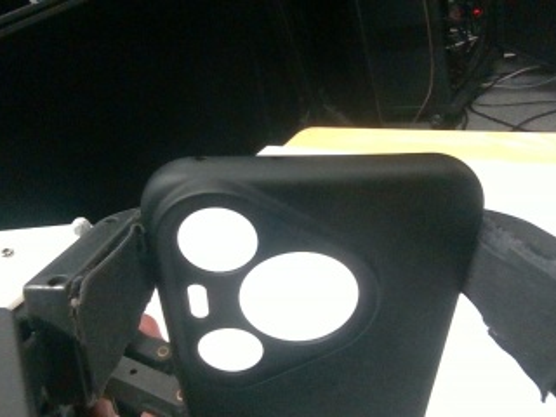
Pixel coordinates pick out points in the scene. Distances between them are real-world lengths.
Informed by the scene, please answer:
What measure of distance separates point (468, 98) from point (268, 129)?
0.905 metres

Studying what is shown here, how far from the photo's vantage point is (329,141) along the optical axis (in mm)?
620

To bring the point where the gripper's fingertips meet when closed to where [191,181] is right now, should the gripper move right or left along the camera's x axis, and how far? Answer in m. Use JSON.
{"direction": "left", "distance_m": 0.024}

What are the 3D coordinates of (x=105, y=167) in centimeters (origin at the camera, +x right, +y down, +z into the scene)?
(-46.5, -11.0, 100.0)

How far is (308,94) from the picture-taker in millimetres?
1533

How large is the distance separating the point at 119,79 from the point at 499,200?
0.968 metres

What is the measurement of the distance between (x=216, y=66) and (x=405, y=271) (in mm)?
1313

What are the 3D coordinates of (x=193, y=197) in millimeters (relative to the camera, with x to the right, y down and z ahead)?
(-18, -2, 80)

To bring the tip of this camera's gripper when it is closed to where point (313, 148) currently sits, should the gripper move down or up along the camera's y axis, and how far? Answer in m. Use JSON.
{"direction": "up", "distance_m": 0.104}

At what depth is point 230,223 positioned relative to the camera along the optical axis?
83 mm

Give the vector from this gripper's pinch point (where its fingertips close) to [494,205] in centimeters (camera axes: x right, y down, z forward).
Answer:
(19.9, -0.9, 24.9)

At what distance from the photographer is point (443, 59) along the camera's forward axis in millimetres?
1431

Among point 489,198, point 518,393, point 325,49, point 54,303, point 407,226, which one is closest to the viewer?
point 54,303

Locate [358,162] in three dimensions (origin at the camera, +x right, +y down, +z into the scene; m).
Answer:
(0.018, -0.010, 0.083)

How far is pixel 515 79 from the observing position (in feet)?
5.823

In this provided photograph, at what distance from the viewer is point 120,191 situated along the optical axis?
104.7cm

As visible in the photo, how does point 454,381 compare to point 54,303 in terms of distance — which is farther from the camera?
point 454,381

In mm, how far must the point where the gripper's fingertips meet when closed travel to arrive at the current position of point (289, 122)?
1559

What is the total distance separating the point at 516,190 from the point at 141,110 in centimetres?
97.4

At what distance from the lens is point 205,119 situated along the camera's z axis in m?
1.272

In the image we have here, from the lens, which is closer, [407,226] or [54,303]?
[54,303]

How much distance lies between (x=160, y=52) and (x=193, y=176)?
116.4cm

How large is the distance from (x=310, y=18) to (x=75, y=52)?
866 mm

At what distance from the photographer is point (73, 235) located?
136 millimetres

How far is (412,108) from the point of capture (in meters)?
1.558

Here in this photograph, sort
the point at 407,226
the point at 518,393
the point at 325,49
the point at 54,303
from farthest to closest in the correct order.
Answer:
1. the point at 325,49
2. the point at 518,393
3. the point at 407,226
4. the point at 54,303

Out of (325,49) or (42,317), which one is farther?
(325,49)
